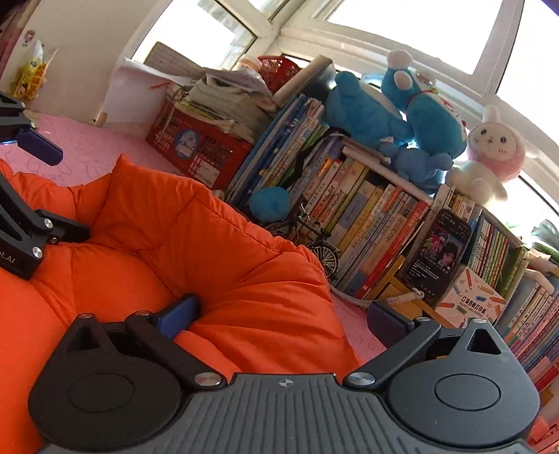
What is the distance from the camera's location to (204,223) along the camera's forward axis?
144mm

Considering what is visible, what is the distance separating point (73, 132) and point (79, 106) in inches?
5.83

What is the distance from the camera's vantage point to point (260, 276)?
0.139 m

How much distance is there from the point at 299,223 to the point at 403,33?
698 mm

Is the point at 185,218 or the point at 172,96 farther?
the point at 172,96

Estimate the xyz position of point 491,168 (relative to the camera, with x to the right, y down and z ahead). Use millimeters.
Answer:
(431, -152, 407)

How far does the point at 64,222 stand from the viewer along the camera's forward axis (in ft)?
0.389

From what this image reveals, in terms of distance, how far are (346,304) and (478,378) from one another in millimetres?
403

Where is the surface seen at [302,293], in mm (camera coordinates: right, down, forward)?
(9, 27, 133)

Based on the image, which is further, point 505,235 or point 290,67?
point 290,67

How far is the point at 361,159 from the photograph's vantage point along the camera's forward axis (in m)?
0.468

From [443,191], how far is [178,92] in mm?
678

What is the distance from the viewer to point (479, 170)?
0.416m

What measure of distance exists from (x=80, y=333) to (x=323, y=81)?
595mm

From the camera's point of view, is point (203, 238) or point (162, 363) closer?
point (162, 363)

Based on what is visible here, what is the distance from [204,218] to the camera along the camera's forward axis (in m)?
0.145

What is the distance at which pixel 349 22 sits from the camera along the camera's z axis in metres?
0.639

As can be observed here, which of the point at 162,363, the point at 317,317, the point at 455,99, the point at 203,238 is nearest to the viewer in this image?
the point at 162,363

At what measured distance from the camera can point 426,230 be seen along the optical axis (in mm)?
442

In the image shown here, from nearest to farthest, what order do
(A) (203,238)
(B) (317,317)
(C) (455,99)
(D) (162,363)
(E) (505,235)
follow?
(D) (162,363) → (B) (317,317) → (A) (203,238) → (E) (505,235) → (C) (455,99)

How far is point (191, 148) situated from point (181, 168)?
55 millimetres

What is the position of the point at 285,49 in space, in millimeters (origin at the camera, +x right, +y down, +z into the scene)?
(-2, -676, 747)

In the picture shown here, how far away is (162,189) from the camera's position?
147 mm
